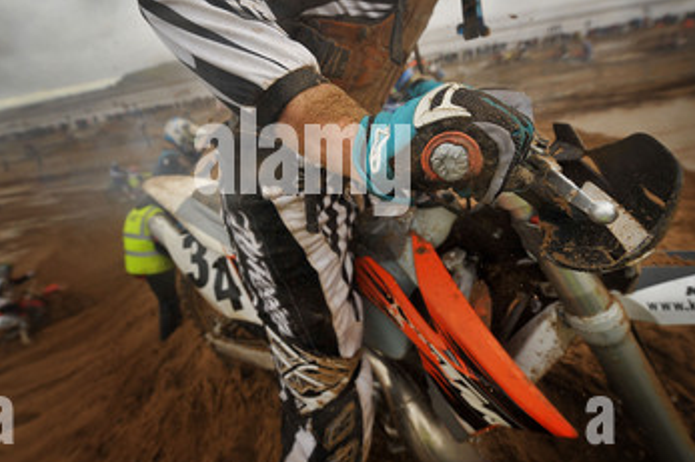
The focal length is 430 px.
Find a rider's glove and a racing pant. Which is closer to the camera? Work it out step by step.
Rider's glove: pixel (443, 145), depth: about 36.9 cm
Racing pant: pixel (309, 315), depth: about 66.3 cm
Comparison: 36.9 < 66.3
Closer to the camera: rider's glove
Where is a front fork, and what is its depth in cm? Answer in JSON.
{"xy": [615, 351], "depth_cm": 61.0}
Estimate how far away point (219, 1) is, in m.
0.435
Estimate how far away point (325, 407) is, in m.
0.723
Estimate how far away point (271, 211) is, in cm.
62.2
